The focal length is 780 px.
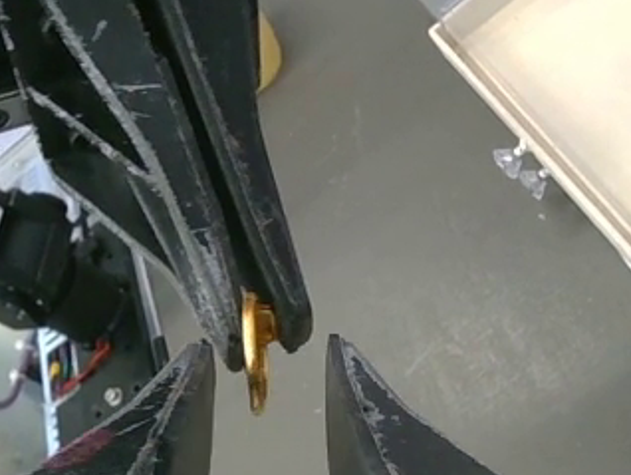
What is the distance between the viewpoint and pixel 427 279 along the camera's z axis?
1.646ft

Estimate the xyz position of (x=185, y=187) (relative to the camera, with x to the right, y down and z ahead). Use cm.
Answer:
(-2.4, -0.9, 14.2)

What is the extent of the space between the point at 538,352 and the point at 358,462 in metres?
0.371

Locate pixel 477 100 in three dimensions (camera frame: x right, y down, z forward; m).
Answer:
(0.112, -0.095, 0.547)

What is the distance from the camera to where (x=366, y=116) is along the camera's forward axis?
23.51 inches

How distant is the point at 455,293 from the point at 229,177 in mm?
358

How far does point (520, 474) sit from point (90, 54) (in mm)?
353

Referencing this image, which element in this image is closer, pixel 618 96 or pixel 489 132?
pixel 618 96

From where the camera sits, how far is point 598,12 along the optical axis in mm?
464

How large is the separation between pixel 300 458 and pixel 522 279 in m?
0.178

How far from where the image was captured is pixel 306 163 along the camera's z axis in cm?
60.9

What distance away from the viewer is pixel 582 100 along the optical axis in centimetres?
44.3

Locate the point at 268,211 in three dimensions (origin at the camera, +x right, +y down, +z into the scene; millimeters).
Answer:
(-9, -5, 147)

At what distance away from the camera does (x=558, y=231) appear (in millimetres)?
468

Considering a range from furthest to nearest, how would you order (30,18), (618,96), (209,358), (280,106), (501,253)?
(280,106) > (501,253) > (618,96) > (30,18) > (209,358)

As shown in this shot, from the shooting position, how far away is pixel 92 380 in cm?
61.9

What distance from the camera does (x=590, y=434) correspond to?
1.331ft

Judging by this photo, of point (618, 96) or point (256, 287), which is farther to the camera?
point (618, 96)

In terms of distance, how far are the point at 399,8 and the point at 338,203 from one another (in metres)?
0.176

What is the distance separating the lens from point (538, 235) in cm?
47.4

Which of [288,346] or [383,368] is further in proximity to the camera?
[383,368]

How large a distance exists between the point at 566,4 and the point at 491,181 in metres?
0.116

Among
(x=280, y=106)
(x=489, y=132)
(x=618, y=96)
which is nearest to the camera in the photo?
(x=618, y=96)
